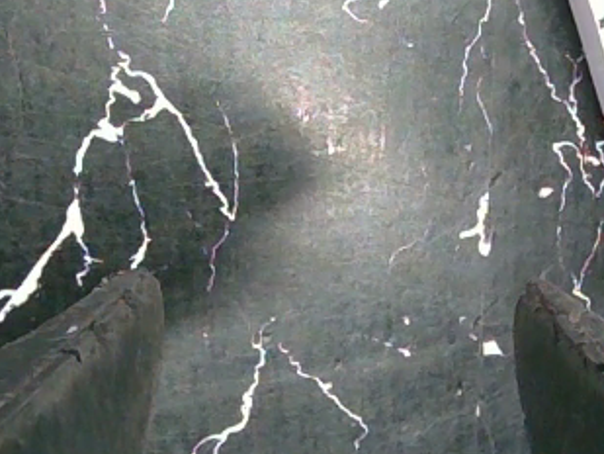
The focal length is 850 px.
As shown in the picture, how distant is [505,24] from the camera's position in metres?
0.191

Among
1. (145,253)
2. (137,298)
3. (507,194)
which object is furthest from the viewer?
(507,194)

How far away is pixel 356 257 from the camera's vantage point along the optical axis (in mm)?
197

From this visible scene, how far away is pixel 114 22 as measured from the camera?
162 millimetres

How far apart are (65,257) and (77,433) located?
0.240 ft

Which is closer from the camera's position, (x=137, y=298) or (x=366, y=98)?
(x=137, y=298)

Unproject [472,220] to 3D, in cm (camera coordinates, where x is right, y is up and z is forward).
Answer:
(4.2, 0.2, 20.5)

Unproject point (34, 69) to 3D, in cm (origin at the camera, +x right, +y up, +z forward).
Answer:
(-5.0, 3.0, 16.0)

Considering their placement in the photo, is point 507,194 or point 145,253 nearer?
point 145,253

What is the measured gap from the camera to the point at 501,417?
22.8cm

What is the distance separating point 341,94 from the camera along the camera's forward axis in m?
0.183

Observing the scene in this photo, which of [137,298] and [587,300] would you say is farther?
[587,300]

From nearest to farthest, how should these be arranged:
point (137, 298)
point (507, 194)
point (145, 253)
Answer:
point (137, 298) < point (145, 253) < point (507, 194)

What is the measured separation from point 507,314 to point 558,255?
0.020m

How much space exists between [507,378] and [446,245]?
4.6 centimetres

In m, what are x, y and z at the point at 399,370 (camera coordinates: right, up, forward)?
(0.025, -0.036, 0.211)

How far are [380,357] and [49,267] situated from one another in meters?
0.082

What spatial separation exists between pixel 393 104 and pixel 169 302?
65 mm

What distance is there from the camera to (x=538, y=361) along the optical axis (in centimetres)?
12.7

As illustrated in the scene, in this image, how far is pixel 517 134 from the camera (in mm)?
201

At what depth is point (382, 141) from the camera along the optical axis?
190mm

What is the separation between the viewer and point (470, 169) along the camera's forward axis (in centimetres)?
20.0
